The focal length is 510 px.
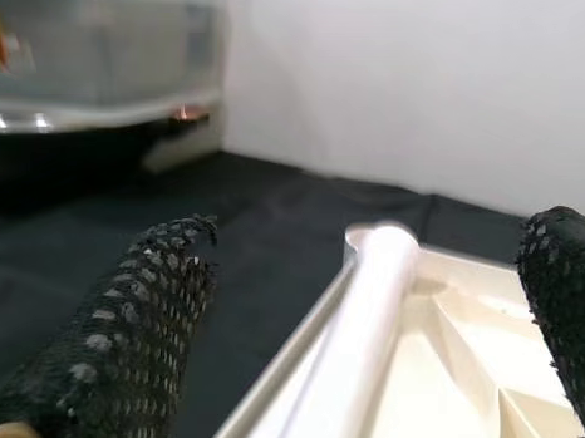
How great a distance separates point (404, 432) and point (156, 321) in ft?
0.72

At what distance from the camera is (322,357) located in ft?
0.82

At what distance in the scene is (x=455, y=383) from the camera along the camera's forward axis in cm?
29.9

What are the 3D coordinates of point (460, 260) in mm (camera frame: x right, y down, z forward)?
(130, 32, 392)

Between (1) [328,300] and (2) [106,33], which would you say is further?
(2) [106,33]

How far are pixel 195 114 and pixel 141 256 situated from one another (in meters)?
0.53

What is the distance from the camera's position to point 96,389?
60 millimetres

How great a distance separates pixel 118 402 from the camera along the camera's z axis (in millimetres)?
64

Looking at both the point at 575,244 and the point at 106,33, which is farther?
the point at 106,33

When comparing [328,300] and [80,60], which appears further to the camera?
[80,60]

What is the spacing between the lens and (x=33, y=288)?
0.39 meters

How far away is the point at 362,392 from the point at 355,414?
1.2cm

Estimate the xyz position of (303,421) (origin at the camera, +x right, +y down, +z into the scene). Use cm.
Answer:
(0.5, 8.4, 21.5)

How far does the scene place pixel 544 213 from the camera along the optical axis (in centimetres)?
9.2

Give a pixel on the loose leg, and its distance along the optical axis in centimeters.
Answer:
[349,352], 24.3 centimeters

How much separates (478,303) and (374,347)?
0.14 m

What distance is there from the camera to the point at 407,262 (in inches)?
12.58

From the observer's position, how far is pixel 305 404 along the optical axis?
226 mm
